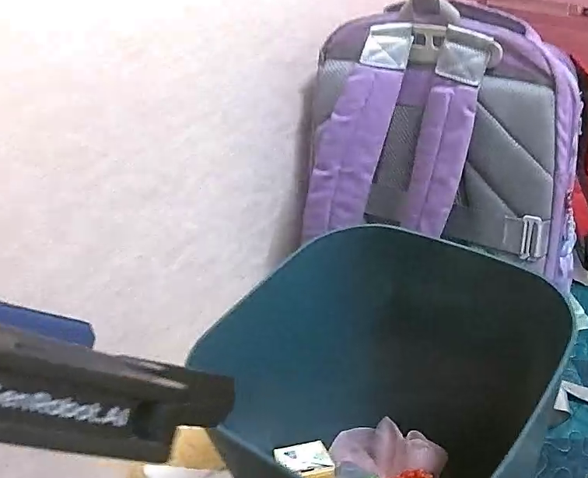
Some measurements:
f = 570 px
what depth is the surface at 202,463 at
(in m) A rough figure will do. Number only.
0.63

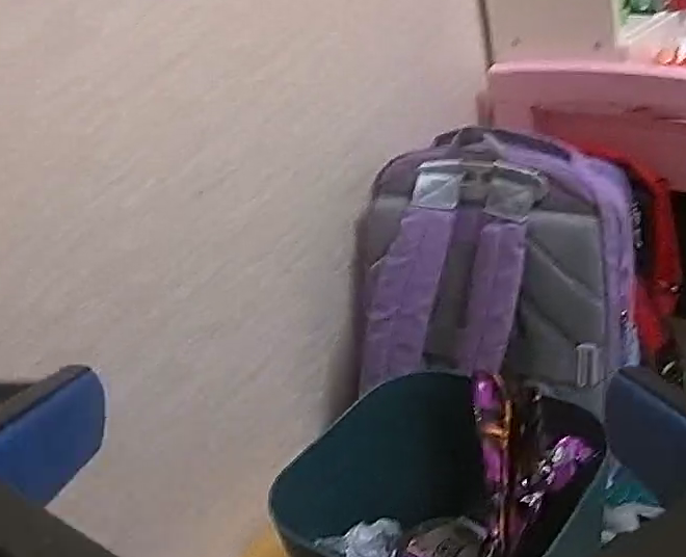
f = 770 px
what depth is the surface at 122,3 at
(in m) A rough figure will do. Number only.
0.64

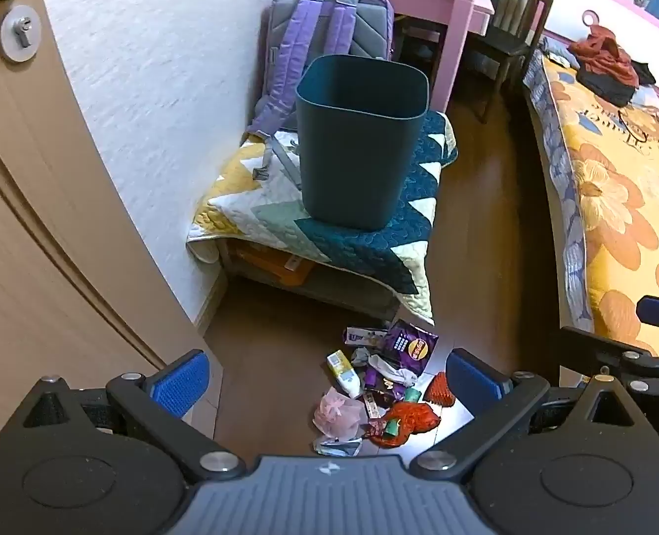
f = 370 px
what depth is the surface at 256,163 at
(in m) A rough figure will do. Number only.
0.85

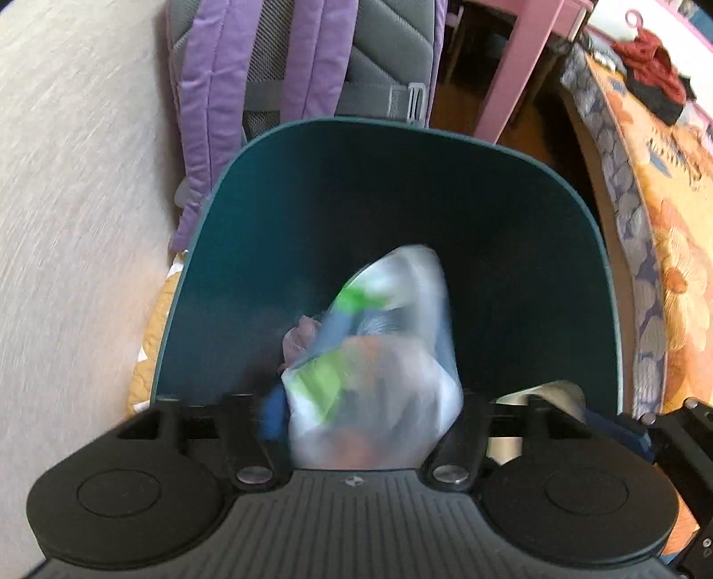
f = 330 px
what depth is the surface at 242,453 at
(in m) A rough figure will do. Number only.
0.07

